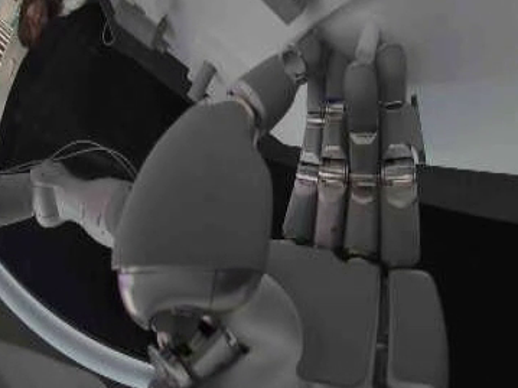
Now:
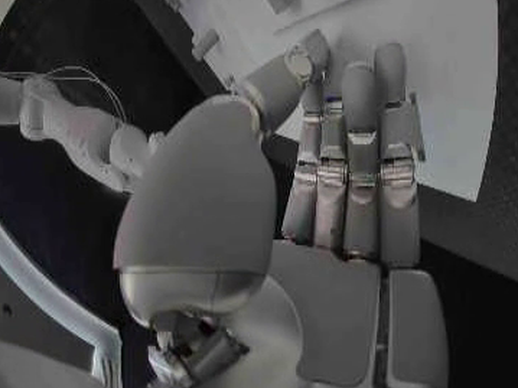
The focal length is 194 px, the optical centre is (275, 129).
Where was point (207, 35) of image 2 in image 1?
[201, 68]
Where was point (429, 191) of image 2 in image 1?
[489, 175]
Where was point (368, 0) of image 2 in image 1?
out of view
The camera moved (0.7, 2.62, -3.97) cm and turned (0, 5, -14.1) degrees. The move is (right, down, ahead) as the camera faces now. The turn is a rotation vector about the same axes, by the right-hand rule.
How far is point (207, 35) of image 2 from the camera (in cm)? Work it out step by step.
Match in image 1: (201, 68)
Lens distortion: too large to triangulate
Depth by eye ≈ 22.1 cm
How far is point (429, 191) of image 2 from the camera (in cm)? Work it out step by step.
Match in image 1: (489, 175)
Lens distortion: too large to triangulate
Depth by eye ≈ 16.5 cm
